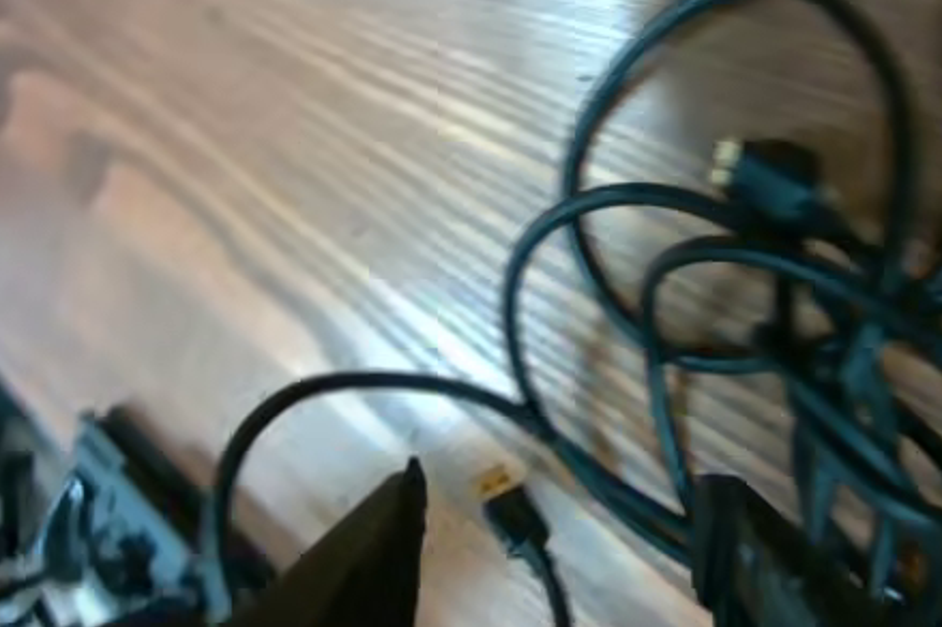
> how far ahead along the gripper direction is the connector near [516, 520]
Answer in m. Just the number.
0.098
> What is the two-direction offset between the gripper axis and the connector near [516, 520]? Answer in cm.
1.8 left, then 10.3 down
